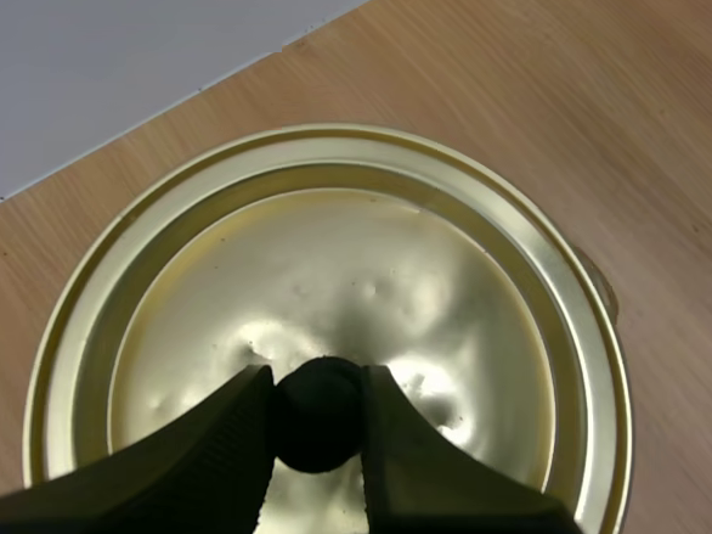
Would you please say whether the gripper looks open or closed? The gripper looks closed or nearly closed, with its fingers around a dark round object.
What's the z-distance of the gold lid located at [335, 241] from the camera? Looks like 15.6 cm.
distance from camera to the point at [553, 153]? Somewhere near 28.6 cm.
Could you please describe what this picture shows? A dark gripper holds a dark round object over a shiny, gold-coloured round metal piece on a wood-grain surface, with a plain grey area in the upper left corner.
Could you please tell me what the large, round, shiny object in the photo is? It looks like a round, gold-coloured metal lid or tray with a raised rim.
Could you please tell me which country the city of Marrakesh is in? Morocco
